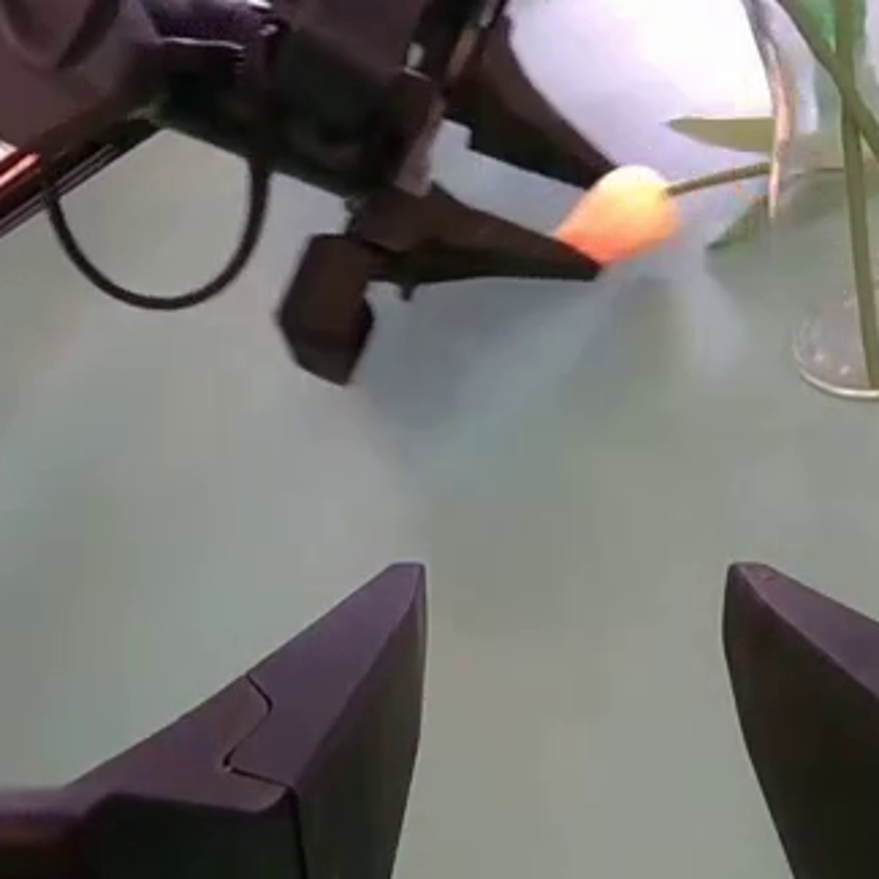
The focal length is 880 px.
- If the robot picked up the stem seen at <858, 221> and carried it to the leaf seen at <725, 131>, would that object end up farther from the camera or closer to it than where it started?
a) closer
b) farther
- b)
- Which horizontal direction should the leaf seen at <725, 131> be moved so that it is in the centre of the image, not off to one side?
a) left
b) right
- a)
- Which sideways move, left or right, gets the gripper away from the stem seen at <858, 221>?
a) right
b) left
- b)
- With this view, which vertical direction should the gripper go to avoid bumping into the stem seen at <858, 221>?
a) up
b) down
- b)
